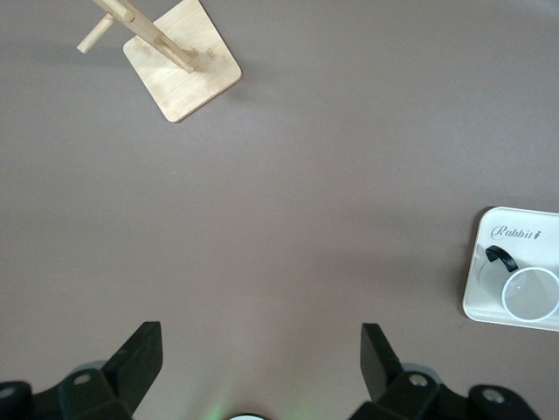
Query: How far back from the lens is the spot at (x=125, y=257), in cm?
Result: It's roughly 66.6 cm from the lens.
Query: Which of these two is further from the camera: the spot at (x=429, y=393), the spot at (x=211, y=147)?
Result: Probably the spot at (x=211, y=147).
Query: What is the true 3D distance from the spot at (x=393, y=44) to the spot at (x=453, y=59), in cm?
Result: My estimate is 10.7 cm.
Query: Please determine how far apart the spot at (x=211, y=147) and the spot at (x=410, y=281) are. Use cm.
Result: Just about 45.2 cm.
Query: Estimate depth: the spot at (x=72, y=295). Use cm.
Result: 68.4 cm, roughly.
